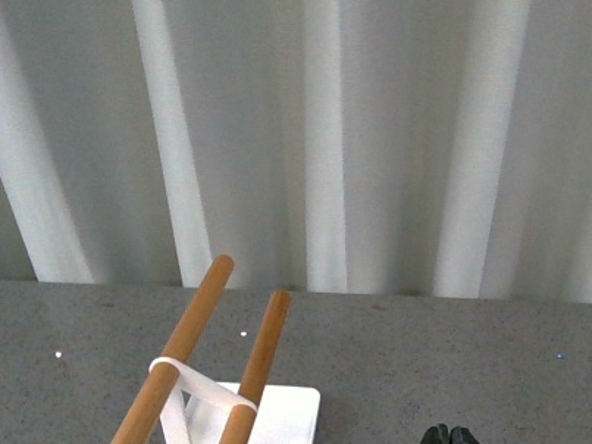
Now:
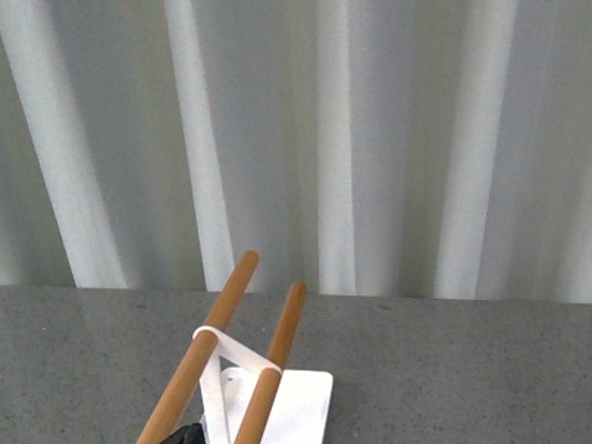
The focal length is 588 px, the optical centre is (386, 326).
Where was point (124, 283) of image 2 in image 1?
[90, 276]
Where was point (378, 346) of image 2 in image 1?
[371, 354]
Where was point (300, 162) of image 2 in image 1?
[285, 145]
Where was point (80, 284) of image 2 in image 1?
[41, 278]
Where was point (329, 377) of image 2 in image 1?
[316, 394]
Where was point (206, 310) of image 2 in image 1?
[179, 312]
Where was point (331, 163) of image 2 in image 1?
[319, 148]
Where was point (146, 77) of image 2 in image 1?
[107, 45]
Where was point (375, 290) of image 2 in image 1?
[369, 285]
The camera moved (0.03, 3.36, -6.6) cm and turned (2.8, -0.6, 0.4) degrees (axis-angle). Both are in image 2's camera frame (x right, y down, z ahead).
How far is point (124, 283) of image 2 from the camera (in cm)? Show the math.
Same point in image 1: (90, 276)
Lens distortion: small
With the camera's turn undone = (90, 276) rotated by (-2.8, 0.6, -0.4) degrees = (98, 307)
Disparity in x = 98 - 124 = -26 px
Pixels from centre = 98 - 386 = -288 px
Depth = (focal length * move right - pixels from centre * move ahead) / disparity = (588 * 0.03 - (-288) * (-6.6)) / (-26) = (17.64 - 1900.8) / (-26) = -1883.16 / (-26) = 72.4 cm
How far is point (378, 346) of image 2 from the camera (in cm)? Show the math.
Same point in image 1: (371, 354)
Lens distortion: small
With the camera's turn undone = (371, 354) rotated by (-2.8, 0.6, -0.4) degrees = (377, 383)
Disparity in y = 383 - 346 = 37 px
Pixels from centre = 383 - 326 = 57 px
Depth = (focal length * move down - pixels from centre * move ahead) / disparity = (588 * 3.36 - 57 * (-6.6)) / 37 = (1975.68 - (-376.2)) / 37 = 2351.88 / 37 = 63.6 cm
